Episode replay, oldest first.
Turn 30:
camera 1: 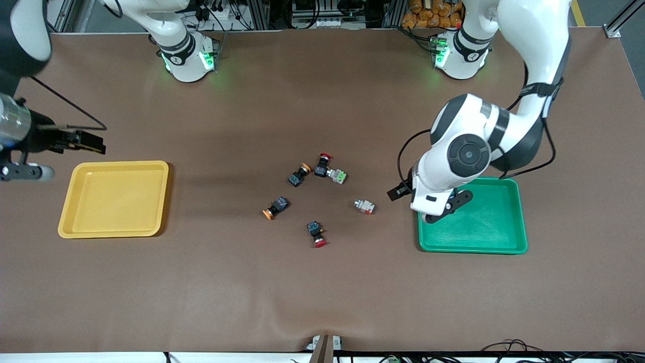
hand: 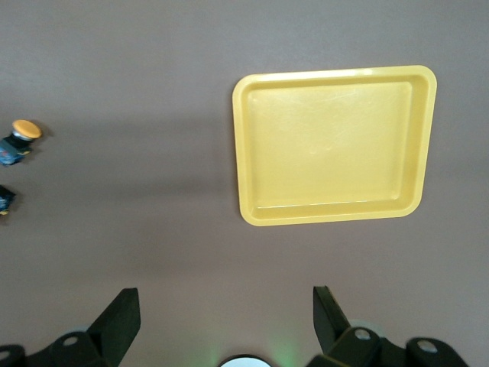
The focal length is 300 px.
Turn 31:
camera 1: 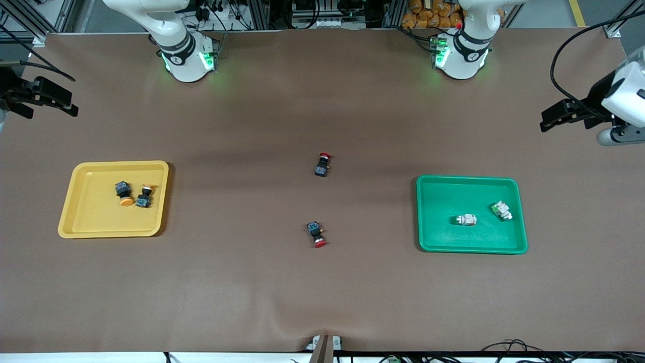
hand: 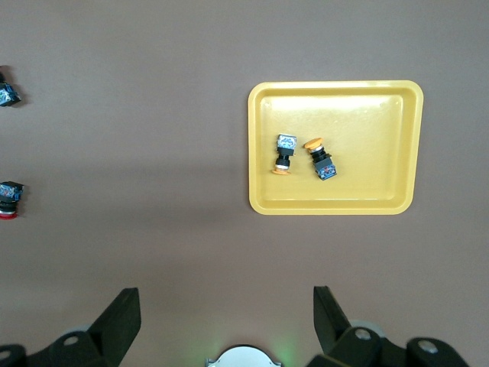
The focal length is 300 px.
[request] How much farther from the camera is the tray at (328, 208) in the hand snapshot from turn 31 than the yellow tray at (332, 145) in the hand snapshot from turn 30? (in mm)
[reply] 86 mm
